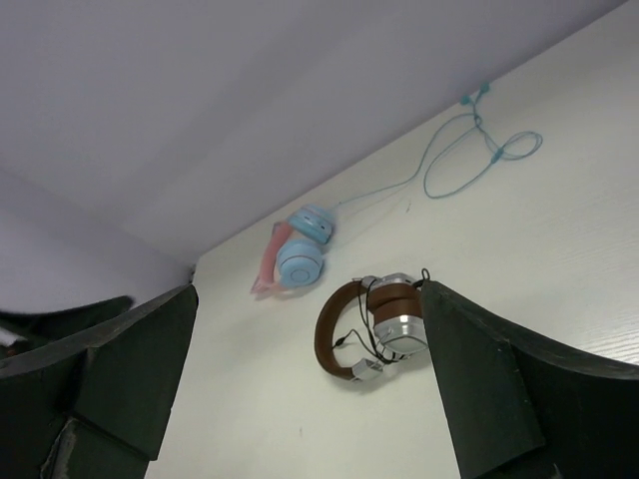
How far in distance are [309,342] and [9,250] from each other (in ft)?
2.190

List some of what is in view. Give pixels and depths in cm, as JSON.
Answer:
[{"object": "headphones", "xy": [399, 324], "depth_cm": 46.5}]

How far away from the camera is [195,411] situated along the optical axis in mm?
752

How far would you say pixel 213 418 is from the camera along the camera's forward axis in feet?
2.317

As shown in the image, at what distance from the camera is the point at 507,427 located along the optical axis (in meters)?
0.083

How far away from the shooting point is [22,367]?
0.074m

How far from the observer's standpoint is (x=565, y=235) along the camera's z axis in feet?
1.507

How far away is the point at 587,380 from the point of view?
61mm

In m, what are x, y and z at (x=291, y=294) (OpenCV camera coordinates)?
(-0.057, 0.099, 0.742)

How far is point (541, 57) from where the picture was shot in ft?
2.053

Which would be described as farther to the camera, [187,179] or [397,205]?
[187,179]

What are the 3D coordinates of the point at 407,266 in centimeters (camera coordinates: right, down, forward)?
(12.9, 3.7, 59.1)

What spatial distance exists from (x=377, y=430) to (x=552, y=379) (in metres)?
0.475

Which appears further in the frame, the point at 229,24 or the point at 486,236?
the point at 229,24

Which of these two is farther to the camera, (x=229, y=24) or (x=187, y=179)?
(x=187, y=179)

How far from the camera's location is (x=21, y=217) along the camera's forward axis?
85.7cm

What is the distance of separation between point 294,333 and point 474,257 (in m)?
0.327

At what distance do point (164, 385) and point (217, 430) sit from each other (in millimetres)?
646
